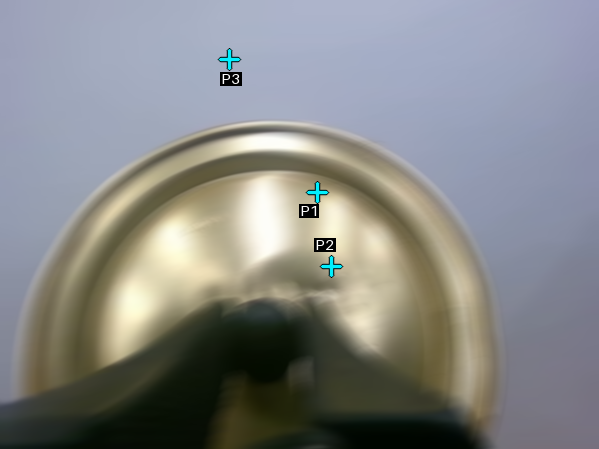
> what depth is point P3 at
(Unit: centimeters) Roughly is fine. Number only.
35
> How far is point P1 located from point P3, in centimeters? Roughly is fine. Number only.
27
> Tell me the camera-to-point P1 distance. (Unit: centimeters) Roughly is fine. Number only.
15
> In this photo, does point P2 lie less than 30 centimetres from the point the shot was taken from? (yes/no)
Yes
